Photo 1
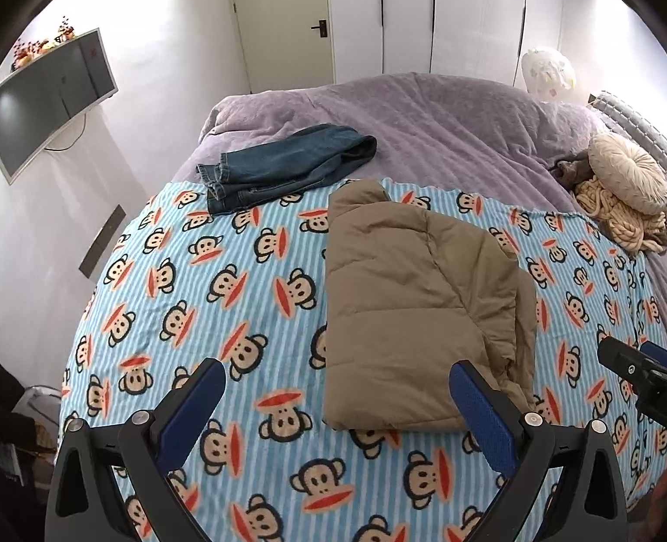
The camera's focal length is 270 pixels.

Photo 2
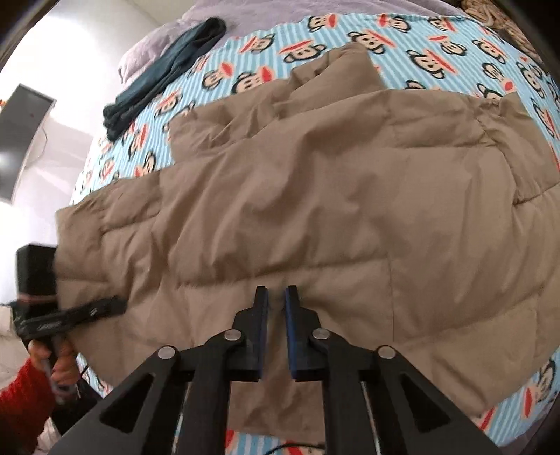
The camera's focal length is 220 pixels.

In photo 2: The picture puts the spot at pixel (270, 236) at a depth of 136 mm.
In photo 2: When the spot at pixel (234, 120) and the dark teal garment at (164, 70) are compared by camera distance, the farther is the dark teal garment at (164, 70).
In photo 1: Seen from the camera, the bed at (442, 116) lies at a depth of 803 mm.
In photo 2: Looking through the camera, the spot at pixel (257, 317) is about 93 mm away.
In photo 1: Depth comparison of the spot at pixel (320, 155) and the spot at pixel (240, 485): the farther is the spot at pixel (320, 155).
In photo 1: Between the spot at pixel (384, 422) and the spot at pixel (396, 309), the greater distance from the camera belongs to the spot at pixel (396, 309).
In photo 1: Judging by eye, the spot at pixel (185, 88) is 1352 mm from the camera.
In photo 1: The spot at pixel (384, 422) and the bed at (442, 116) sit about 975 mm from each other.
